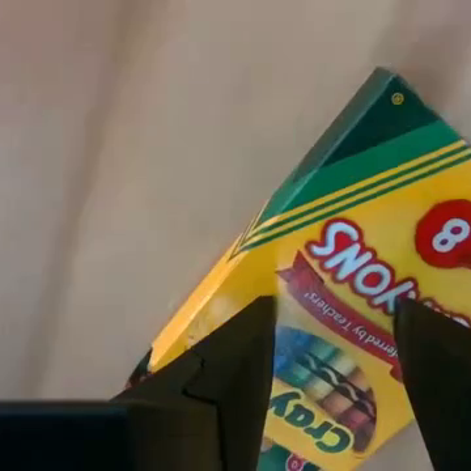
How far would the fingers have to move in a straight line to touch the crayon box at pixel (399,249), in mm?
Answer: 25 mm
